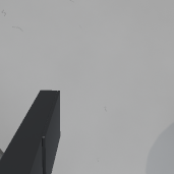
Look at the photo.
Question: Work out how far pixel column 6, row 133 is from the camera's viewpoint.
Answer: ~221 millimetres

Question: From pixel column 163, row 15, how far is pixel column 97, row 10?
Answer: ~56 millimetres

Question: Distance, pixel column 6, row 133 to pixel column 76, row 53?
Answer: ~75 millimetres

